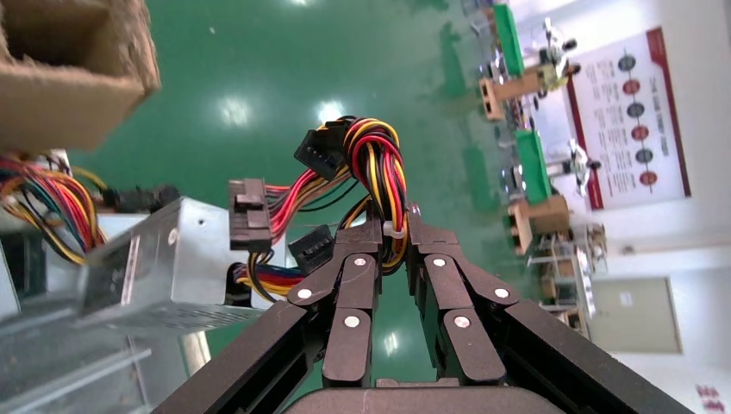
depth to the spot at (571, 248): 598.4 centimetres
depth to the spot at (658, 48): 574.9 centimetres
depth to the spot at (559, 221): 583.5 centimetres
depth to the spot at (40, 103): 31.1 centimetres
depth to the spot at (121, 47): 36.1 centimetres
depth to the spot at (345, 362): 7.8 centimetres
